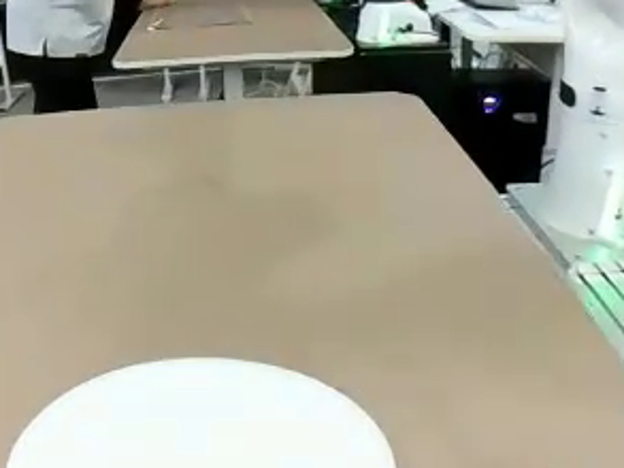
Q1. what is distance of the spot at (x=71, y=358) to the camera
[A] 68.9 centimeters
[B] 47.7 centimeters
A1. B

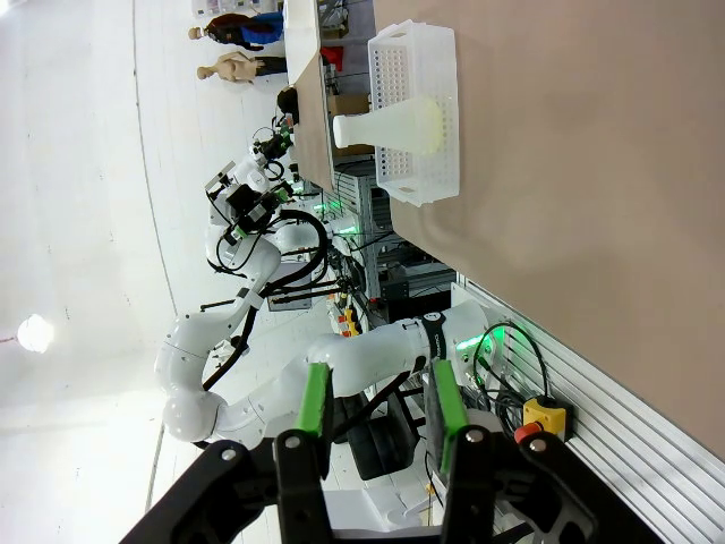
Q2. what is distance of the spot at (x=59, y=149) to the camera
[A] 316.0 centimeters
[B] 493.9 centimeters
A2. A

